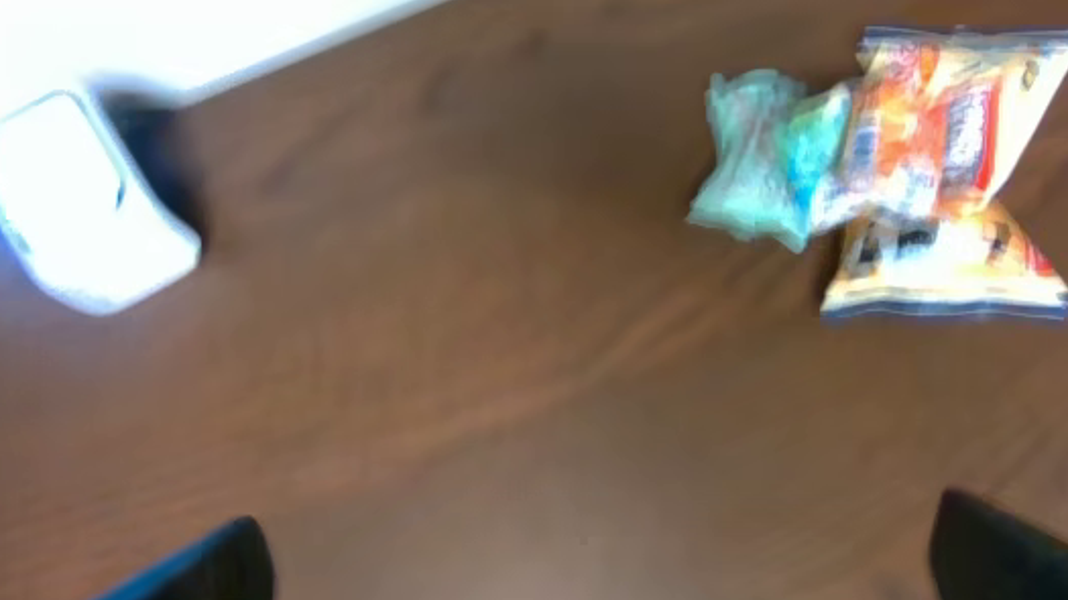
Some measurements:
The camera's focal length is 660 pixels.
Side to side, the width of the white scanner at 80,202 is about 0.099 m.
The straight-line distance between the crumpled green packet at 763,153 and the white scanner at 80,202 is 0.464 m.
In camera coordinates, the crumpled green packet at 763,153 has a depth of 0.446 m.
